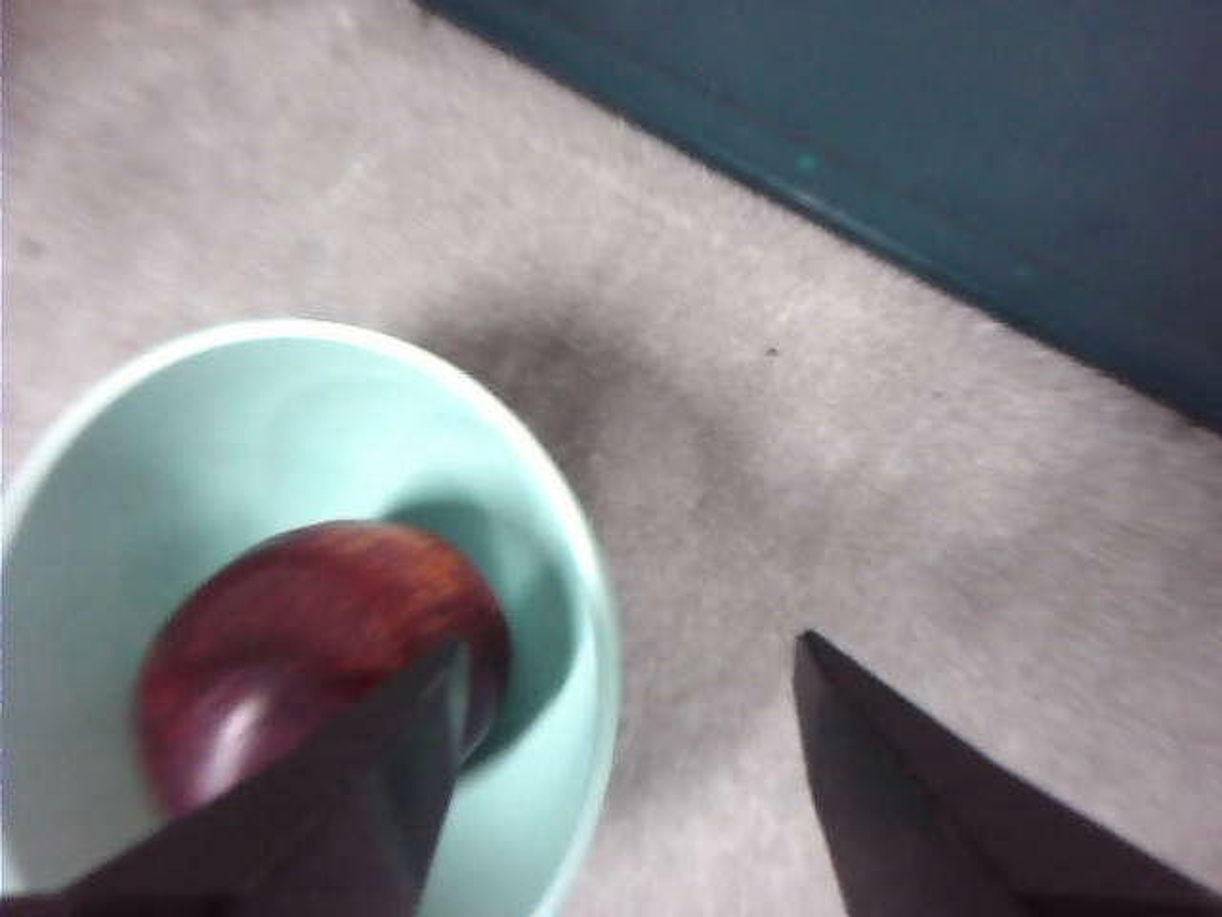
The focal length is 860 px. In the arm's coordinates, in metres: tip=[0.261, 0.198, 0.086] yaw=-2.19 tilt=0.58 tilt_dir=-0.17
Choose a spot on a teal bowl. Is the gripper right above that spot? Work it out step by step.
Teal bowl: pixel (252, 430)
Going straight down, the gripper lands at: (707, 639)
Error right in the image ≈ -0.089 m
Error up in the image ≈ 0.042 m
Image right, in the arm's axes = (cos(yaw), sin(yaw)) = (cos(-2.19), sin(-2.19)) = (-0.580, -0.814)
Image up, in the arm's axes = (-sin(yaw), cos(yaw)) = (0.814, -0.580)
Move = error right · image right + error up · image up = -0.089 · (-0.580, -0.814) + 0.042 · (0.814, -0.580) = (0.086, 0.048) m
Goal = tip + move = (0.261, 0.198) + (0.086, 0.048) = (0.347, 0.246) m
Length of the move = √(0.086² + 0.048²) = 0.098 m
Lined up (within 0.02 m)? 0.098 ≥ 0.02, so no
